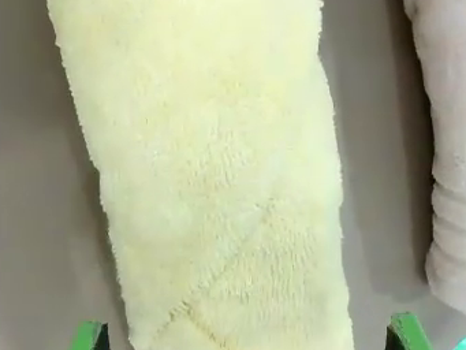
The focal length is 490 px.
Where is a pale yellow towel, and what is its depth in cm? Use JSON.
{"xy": [213, 170], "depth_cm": 12.7}
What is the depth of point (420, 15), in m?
0.227
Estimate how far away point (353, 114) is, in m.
0.241
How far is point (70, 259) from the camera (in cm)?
17.3
